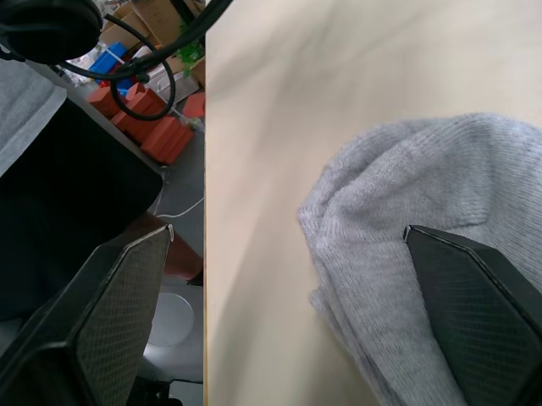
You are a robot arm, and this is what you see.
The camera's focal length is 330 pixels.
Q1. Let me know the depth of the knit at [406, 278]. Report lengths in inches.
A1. 3.7 inches.

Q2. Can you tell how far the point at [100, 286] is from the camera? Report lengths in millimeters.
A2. I'd estimate 61 millimeters.

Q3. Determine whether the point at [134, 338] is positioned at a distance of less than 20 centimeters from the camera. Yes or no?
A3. Yes.

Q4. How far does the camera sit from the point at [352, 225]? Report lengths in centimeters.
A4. Roughly 10.6 centimeters from the viewpoint.

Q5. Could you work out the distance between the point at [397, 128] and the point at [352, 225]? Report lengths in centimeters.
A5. Roughly 3.9 centimeters in a straight line.

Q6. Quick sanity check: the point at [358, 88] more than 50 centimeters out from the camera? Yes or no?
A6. No.

